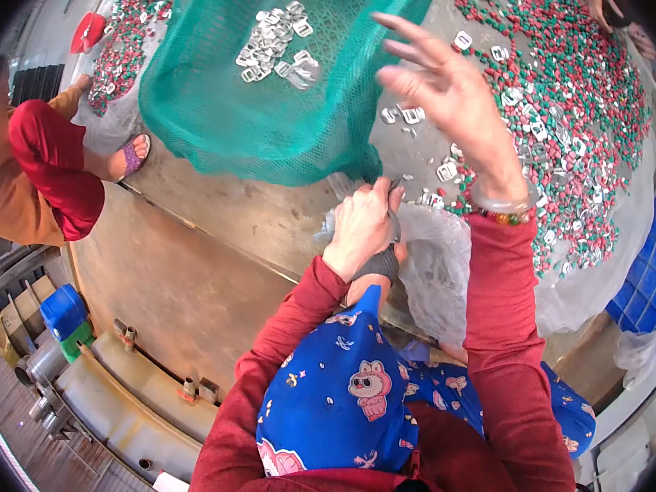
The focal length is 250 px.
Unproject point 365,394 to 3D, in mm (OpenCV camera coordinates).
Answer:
(28, 108, 159)

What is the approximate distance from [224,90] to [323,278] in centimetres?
40.3

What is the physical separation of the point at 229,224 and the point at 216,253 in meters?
0.266

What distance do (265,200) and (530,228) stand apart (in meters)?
0.456

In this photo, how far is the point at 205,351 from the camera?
3.261 feet

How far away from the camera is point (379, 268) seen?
454mm

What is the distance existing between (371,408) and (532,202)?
204 mm

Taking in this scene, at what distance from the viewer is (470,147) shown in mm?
143

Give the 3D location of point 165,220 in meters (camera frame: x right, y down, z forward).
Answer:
(-0.565, -0.092, 0.743)

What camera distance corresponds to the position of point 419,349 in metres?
0.569

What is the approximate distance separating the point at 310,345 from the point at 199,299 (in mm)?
807

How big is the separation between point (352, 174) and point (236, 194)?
0.848ft

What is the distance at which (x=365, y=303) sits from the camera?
28.6 centimetres

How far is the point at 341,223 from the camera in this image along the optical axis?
323 mm

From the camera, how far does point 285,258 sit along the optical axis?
0.550 metres

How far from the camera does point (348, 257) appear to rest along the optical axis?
0.974 feet

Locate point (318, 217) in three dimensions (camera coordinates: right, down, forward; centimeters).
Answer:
(-1.9, -5.7, 50.6)

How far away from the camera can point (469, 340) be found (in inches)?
9.67
